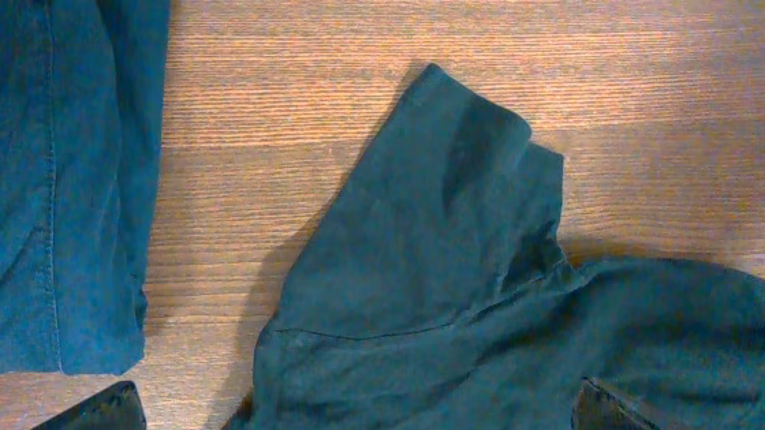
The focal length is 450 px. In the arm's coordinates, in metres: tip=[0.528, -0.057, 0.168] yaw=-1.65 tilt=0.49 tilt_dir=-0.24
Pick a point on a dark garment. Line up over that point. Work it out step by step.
Dark garment: pixel (440, 328)
Going straight down, the gripper lands at: (336, 310)
Gap right in the picture ≈ 0.063 m
Gap up in the picture ≈ -0.011 m
Picture right, in the arm's axes = (cos(yaw), sin(yaw)) = (cos(-1.65), sin(-1.65)) = (-0.079, -0.997)
Picture up, in the arm's axes = (-sin(yaw), cos(yaw)) = (0.997, -0.079)
Move = gap right × picture right + gap up × picture up = 0.063 × (-0.079, -0.997) + (-0.011) × (0.997, -0.079) = (-0.016, -0.062) m
Target = tip + move = (0.528, -0.057) + (-0.016, -0.062) = (0.512, -0.119) m
Distance to move = √((-0.016)² + (-0.062)²) = 0.064 m
Lined up before the move (within 0.02 m)? 0.064 ≥ 0.02, so no
